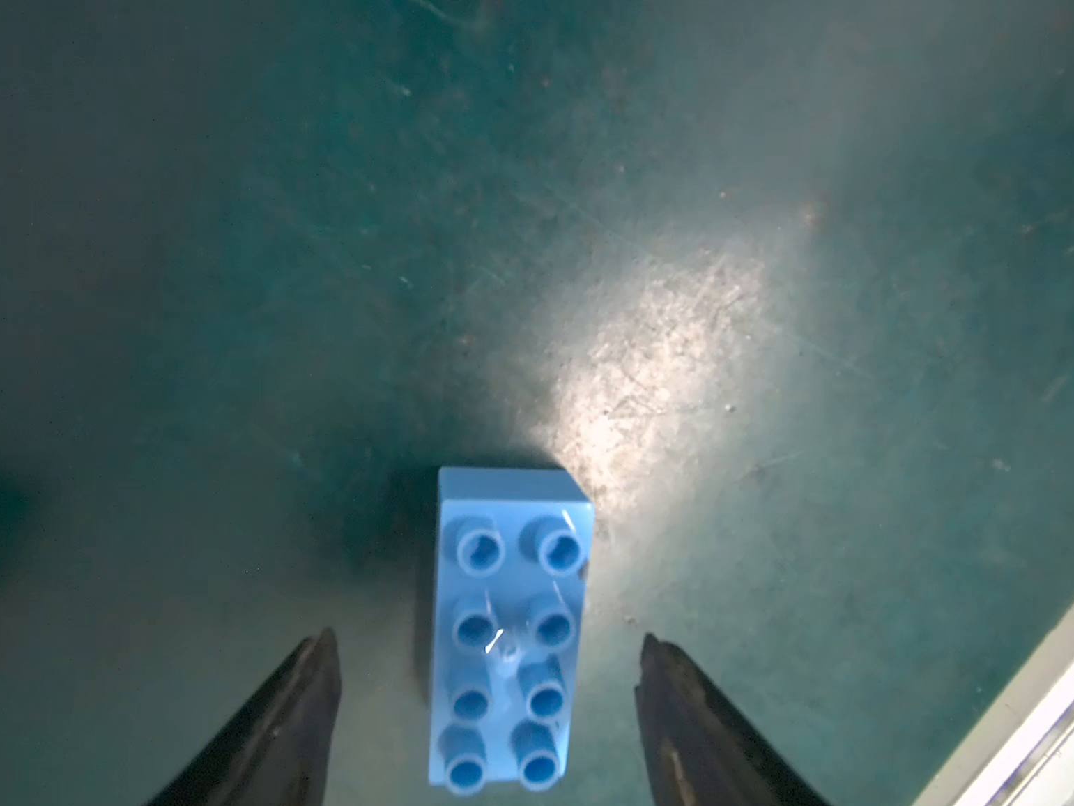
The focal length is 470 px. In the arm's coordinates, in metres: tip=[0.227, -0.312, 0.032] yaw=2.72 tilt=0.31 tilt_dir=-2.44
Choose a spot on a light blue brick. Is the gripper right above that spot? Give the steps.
Light blue brick: at (509, 580)
Going straight down, the gripper lands at: (493, 672)
Gap right in the picture ≈ 0.003 m
Gap up in the picture ≈ 0.017 m
Picture right, in the arm's axes = (cos(yaw), sin(yaw)) = (cos(2.72), sin(2.72)) = (-0.912, 0.409)
Picture up, in the arm's axes = (-sin(yaw), cos(yaw)) = (-0.409, -0.912)
Move = gap right · picture right + gap up · picture up = 0.003 · (-0.912, 0.409) + 0.017 · (-0.409, -0.912) = (-0.010, -0.014) m
New position = tip + move = (0.227, -0.312) + (-0.010, -0.014) = (0.217, -0.326) m
Distance to move = √((-0.010)² + (-0.014)²) = 0.017 m
Lined up (within 0.02 m)? 0.017 < 0.02, so yes
